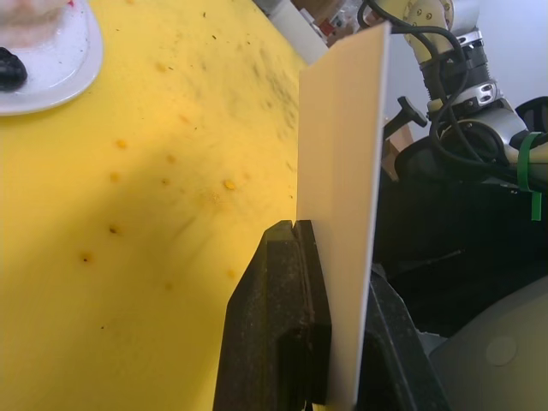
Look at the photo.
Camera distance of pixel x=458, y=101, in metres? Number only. 0.34
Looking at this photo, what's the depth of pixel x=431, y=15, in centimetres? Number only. 32
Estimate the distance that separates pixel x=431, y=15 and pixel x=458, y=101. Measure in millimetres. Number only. 87
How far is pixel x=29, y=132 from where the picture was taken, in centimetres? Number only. 12
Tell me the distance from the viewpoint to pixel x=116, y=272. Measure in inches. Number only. 5
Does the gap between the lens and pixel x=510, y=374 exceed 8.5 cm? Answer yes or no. Yes.
